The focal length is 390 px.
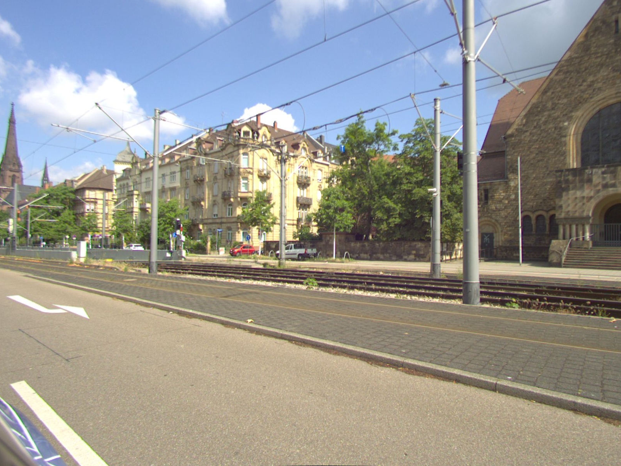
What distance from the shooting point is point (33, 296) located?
35.1ft

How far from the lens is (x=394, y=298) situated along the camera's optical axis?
10516 millimetres

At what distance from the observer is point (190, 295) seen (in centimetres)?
1020

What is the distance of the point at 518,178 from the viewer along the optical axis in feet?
90.0

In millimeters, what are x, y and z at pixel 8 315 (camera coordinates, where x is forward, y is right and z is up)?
(8083, -6061, -1605)

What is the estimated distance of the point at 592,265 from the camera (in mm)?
24155

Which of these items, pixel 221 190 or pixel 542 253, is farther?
pixel 221 190

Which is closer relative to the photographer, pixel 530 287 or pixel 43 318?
pixel 43 318

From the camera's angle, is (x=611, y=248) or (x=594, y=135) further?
(x=594, y=135)

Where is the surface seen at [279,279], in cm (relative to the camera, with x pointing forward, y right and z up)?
(1701, -135, -196)

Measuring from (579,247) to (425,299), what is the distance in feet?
76.7

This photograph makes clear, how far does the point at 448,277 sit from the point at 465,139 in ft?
30.1

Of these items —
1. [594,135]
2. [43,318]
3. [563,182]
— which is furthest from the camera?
[594,135]

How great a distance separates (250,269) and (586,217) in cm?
2335

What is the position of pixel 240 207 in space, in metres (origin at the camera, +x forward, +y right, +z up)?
(59.44, -10.54, 3.76)

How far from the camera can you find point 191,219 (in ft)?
225

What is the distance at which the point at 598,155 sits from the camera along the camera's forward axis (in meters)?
29.2

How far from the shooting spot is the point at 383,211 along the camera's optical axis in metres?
32.8

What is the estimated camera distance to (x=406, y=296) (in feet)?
34.9

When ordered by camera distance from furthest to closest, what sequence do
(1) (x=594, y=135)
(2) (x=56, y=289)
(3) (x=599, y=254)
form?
1. (1) (x=594, y=135)
2. (3) (x=599, y=254)
3. (2) (x=56, y=289)

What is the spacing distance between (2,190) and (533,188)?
49.0 meters

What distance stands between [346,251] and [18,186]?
33.0 meters

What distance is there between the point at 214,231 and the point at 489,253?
1741 inches
